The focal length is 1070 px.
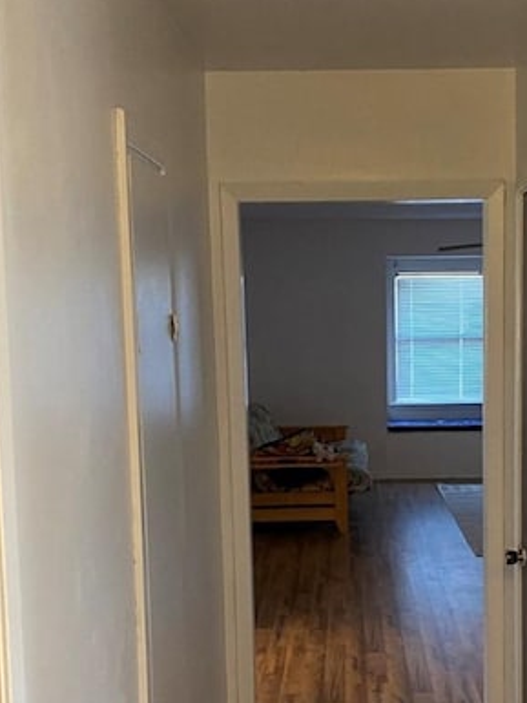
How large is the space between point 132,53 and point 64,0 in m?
0.51

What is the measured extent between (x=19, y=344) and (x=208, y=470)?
6.17ft

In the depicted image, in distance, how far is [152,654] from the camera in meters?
2.25

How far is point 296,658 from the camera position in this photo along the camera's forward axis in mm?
5104

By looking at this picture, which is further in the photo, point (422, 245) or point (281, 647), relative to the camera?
point (422, 245)

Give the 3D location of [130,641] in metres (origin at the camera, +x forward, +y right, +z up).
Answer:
(2.07, -0.26, -0.56)

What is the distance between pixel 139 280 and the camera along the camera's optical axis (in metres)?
2.28

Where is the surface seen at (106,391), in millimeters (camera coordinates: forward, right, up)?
(1944, -276, -74)

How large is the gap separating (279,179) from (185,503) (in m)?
1.16

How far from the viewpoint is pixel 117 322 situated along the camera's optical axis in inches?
81.4

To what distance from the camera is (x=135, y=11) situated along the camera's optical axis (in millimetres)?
2308

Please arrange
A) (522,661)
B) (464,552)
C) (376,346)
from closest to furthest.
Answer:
1. (522,661)
2. (464,552)
3. (376,346)

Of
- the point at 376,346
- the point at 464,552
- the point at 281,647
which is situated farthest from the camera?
the point at 376,346

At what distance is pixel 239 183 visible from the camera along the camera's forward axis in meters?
3.46

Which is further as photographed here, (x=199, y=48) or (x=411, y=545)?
(x=411, y=545)

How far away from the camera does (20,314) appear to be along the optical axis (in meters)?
1.47

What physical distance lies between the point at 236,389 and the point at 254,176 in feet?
2.24

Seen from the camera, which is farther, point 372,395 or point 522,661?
point 372,395

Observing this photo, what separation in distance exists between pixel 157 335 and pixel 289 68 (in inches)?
50.3

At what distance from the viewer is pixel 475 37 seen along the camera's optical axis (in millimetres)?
2962

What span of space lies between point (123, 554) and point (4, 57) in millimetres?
958

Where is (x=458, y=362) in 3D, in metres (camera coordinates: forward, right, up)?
(9.59, 1.76, -0.10)

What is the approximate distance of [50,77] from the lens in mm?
1670
